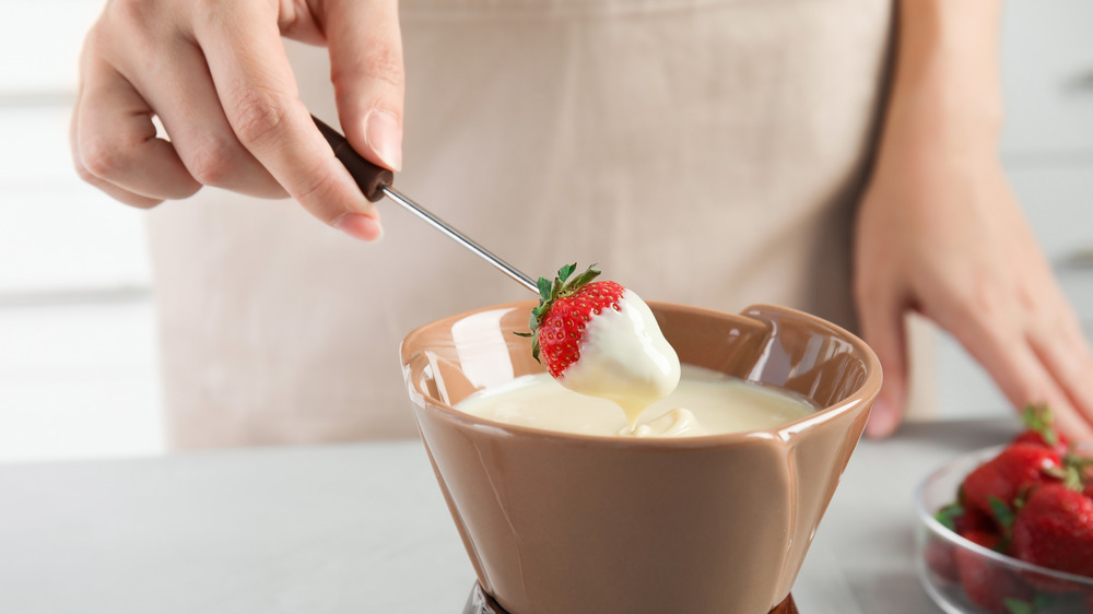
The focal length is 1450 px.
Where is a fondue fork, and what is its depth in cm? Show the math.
Pixel: (382, 189)
Opposite edges: (312, 117), (537, 292)
Size in the image = sqrt((537 - 312)**2 + (292 - 117)**2) = 285 px
Physical size ~ 9.7 cm
Depth = focal length * physical size / size in the image = 1450 * 9.7 / 285 = 49.4 cm
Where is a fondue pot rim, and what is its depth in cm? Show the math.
Pixel: (668, 445)
Opposite edges: (409, 389), (881, 379)
Size in the image = sqrt((881 - 409)**2 + (389 - 379)**2) = 472 px
Physical size ~ 11.8 cm
Depth = focal length * physical size / size in the image = 1450 * 11.8 / 472 = 36.2 cm
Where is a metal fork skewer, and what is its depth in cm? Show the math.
Pixel: (460, 238)
Opposite edges: (383, 188), (538, 290)
Size in the image = sqrt((538 - 383)**2 + (290 - 188)**2) = 186 px
Physical size ~ 6.0 cm
Depth = focal length * physical size / size in the image = 1450 * 6.0 / 186 = 46.8 cm
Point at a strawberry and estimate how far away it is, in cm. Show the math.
Pixel: (567, 315)
Opposite edges: (540, 361), (595, 269)
Size in the image = sqrt((595 - 540)**2 + (361 - 269)**2) = 107 px
Physical size ~ 3.1 cm
Depth = focal length * physical size / size in the image = 1450 * 3.1 / 107 = 42.0 cm
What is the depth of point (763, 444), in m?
0.349
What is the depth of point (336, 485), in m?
0.578
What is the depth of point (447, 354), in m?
0.432
